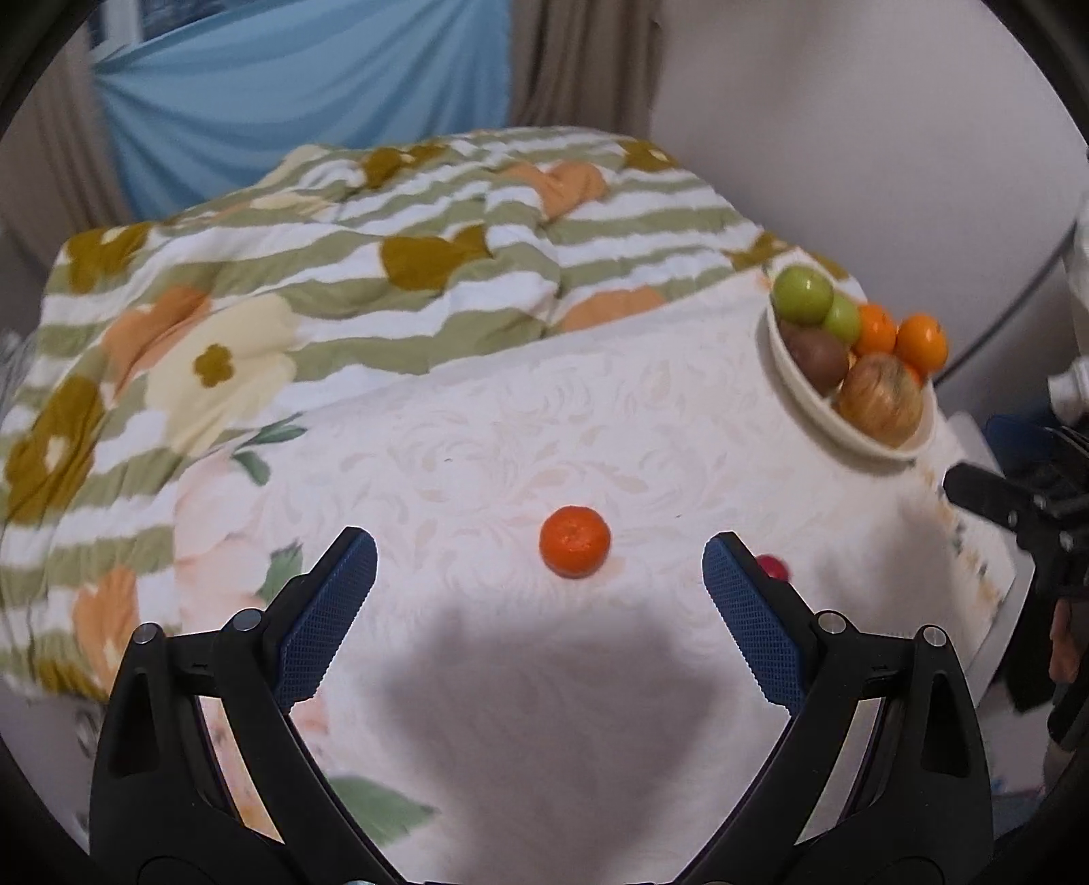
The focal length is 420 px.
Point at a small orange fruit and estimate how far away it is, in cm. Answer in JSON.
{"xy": [576, 539], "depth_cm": 19.6}
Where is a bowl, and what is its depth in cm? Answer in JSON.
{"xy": [818, 407], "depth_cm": 24.7}
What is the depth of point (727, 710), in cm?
17.0
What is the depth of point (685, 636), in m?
0.195
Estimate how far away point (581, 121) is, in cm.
117.4
